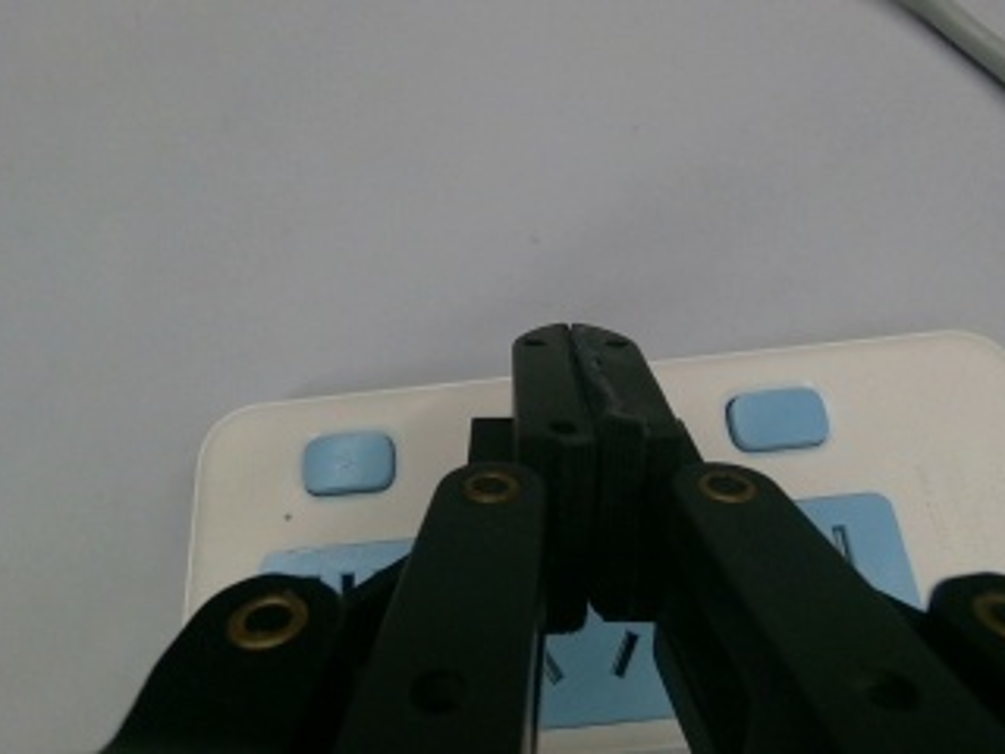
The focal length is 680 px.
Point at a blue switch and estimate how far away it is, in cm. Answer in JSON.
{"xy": [347, 463], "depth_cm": 13.4}
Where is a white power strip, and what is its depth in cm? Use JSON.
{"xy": [953, 457], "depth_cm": 12.8}
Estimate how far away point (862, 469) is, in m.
0.129
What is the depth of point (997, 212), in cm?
18.1
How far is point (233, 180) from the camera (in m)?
0.202
